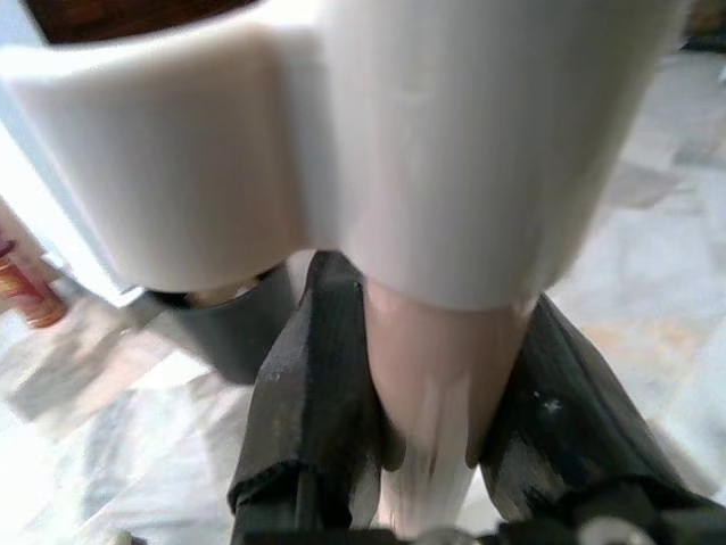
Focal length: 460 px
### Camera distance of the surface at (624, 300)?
99.0 cm

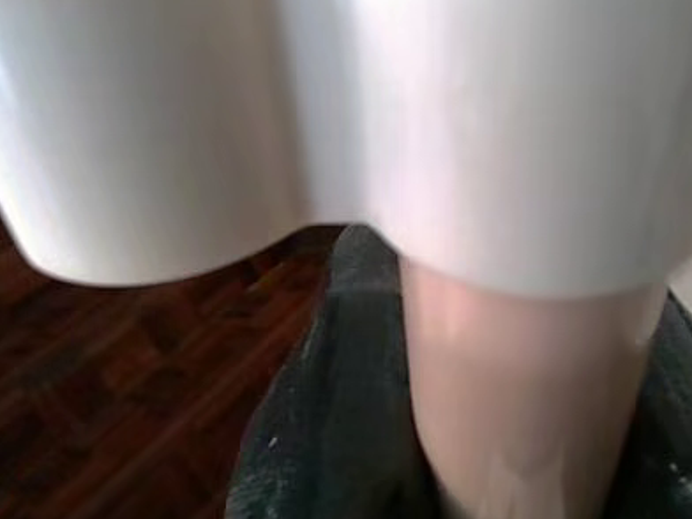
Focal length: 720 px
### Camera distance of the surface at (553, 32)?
5.6 cm

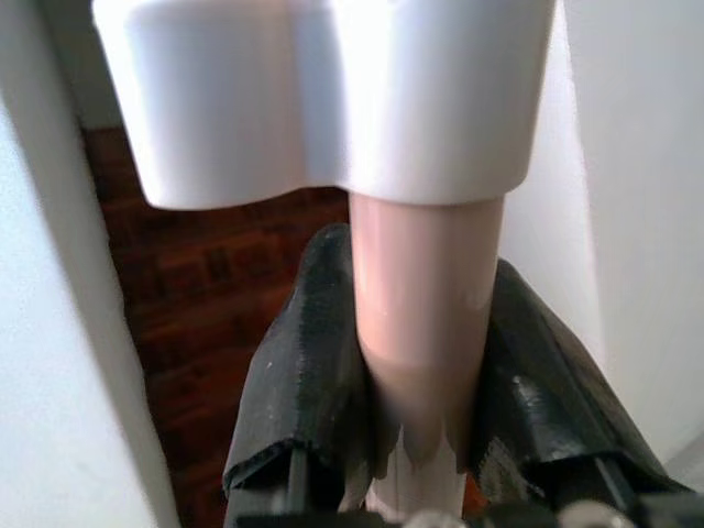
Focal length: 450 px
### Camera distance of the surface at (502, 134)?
6.2 cm

